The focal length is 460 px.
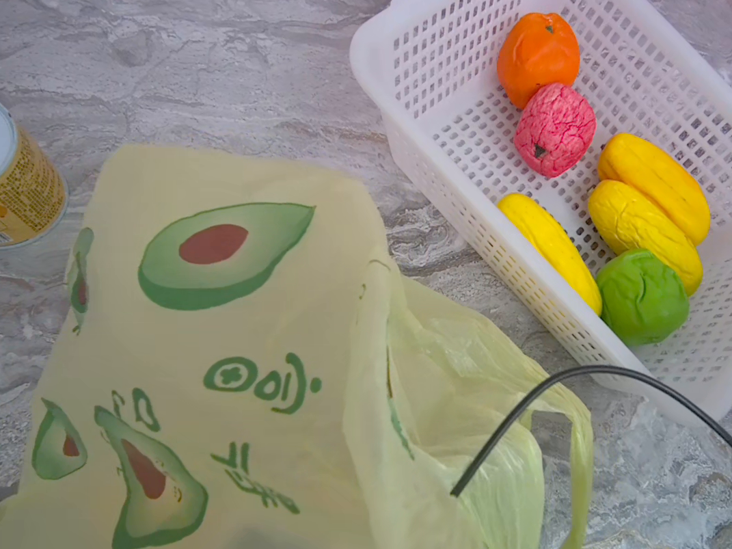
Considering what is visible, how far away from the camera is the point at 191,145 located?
0.416 m

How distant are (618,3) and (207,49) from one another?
36.2 centimetres

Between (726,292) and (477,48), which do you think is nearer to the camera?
(726,292)

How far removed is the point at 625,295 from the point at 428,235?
0.170 meters

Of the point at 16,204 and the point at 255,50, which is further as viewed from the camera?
the point at 255,50

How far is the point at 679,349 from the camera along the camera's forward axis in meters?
0.334

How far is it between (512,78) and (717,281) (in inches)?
10.12

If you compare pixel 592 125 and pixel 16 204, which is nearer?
pixel 16 204

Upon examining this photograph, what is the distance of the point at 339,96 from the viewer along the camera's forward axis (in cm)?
44.9

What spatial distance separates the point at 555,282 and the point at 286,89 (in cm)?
29.2

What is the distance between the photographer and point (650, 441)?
0.349 meters

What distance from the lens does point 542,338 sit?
14.88 inches

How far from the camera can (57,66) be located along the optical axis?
0.432 metres

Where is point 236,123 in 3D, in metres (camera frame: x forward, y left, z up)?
(0.427, 0.102, 0.116)

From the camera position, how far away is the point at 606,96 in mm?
431

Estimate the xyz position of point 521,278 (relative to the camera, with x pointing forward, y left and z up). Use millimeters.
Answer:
(342, -122, -3)

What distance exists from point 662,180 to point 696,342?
0.477 feet

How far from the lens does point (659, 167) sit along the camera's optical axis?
1.282 ft

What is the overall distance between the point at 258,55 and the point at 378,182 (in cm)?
15.1

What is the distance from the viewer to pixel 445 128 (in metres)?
0.442

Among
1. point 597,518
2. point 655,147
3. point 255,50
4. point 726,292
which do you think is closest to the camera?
point 597,518

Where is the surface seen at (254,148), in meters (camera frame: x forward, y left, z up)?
(0.420, 0.086, 0.095)

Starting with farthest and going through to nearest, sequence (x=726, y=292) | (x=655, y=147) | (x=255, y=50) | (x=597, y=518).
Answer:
(x=255, y=50)
(x=655, y=147)
(x=726, y=292)
(x=597, y=518)
